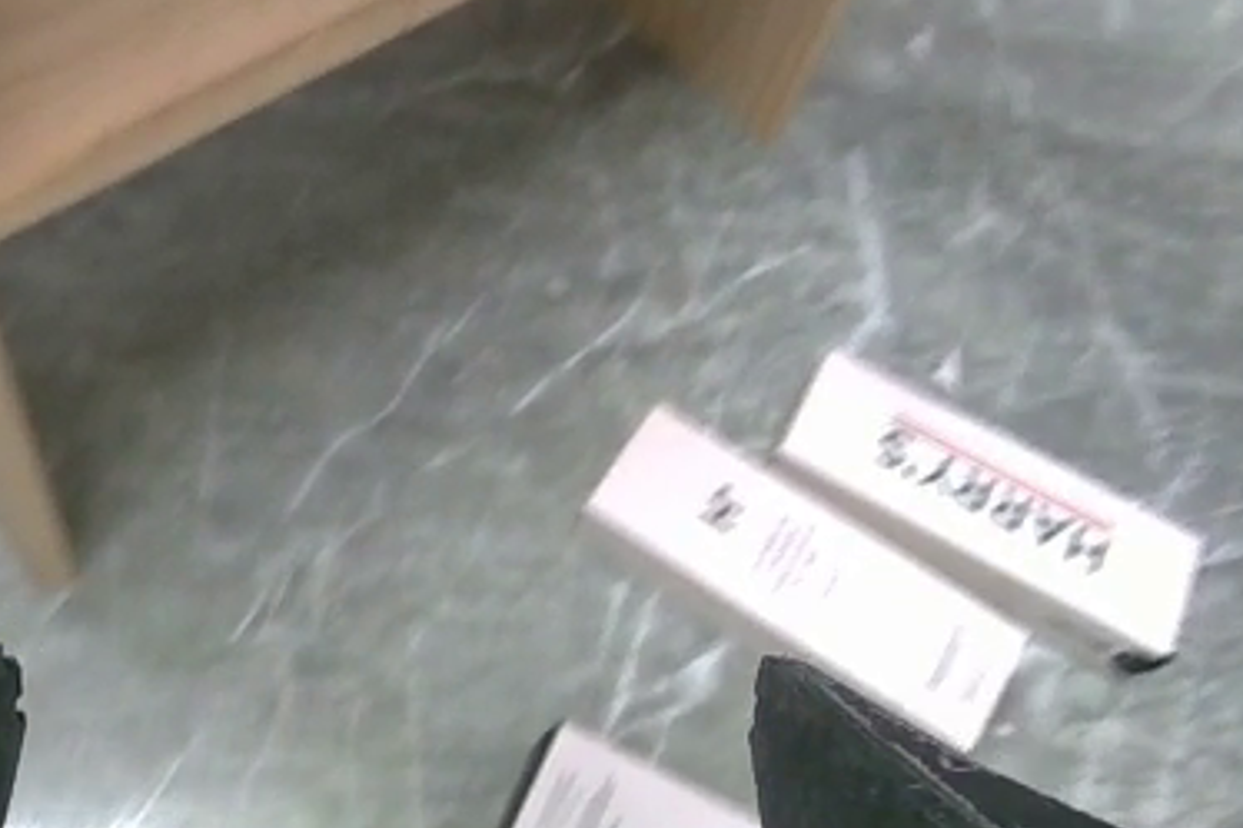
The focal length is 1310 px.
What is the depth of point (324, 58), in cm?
33.5
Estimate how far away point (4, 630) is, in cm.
47.7
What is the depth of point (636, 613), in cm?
50.8
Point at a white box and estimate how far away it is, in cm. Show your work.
Location: (746, 543)
Edges: (615, 466), (996, 703)
Apparent span = √((996 - 615)² + (703 - 466)²) = 449 px
Real span ≈ 16.4 cm
Depth = focal length · real span / apparent span = 1310 · 16.4 / 449 = 47.8 cm
